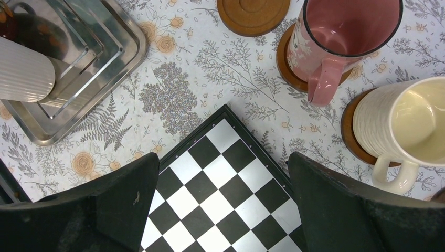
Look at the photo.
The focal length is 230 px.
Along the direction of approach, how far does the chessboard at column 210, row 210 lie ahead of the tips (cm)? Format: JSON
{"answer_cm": 3.6}

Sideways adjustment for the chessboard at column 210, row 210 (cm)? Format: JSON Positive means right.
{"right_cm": -2.0}

